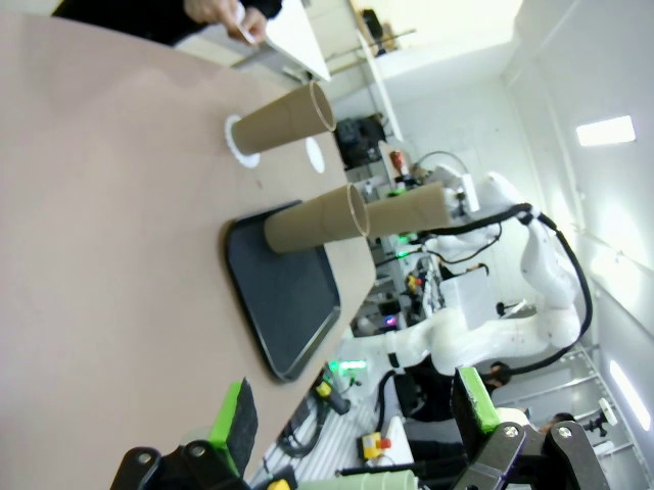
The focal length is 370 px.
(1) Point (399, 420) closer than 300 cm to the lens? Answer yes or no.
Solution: yes
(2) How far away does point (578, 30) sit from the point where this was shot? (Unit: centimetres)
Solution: 220.9
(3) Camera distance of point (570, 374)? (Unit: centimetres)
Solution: 351.5
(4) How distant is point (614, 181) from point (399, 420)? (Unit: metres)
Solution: 2.955
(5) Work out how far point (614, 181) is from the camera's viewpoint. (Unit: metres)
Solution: 2.616
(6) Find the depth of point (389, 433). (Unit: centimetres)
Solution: 117.7
